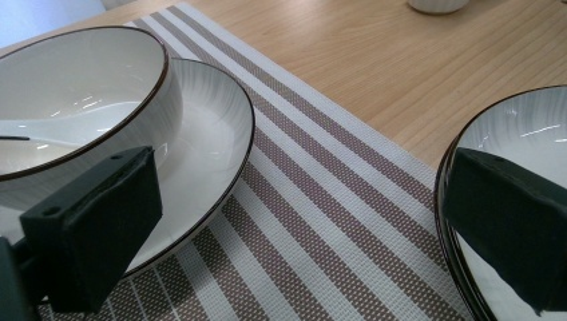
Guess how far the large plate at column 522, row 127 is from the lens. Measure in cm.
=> 15.9 centimetres.
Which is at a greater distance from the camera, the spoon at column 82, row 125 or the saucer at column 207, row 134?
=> The saucer.
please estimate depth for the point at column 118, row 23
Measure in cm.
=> 35.4 centimetres.
